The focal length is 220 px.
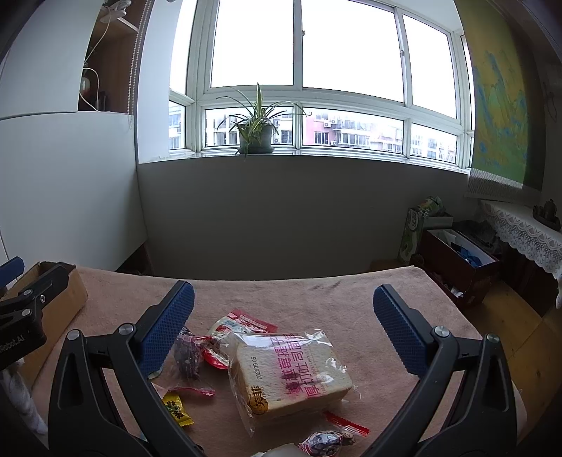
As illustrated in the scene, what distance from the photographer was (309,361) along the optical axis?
0.175 metres

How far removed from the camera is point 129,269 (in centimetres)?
71.2

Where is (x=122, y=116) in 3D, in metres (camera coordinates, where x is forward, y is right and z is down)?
(0.548, -0.571, -0.379)

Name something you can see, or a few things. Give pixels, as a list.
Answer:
- white wrapper (281, 451)

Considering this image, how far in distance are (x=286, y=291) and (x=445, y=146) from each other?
2.002 meters

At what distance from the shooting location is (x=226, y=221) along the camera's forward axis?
0.789m

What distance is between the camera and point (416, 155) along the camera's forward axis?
149.0cm

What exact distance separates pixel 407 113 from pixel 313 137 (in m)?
0.816

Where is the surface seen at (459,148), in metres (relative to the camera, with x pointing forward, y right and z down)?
(1.428, 1.659, -0.690)

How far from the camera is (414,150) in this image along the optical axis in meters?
1.472

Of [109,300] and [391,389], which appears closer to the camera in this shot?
[391,389]

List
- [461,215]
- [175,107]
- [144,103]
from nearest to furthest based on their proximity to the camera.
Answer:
[144,103] < [461,215] < [175,107]

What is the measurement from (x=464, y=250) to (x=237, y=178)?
898 millimetres

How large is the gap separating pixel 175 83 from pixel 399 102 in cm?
163.7

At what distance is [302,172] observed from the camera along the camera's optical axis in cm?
74.4

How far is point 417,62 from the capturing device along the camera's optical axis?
1.178 meters

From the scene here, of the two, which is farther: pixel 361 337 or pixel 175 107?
pixel 175 107

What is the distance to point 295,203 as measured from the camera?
30.77 inches
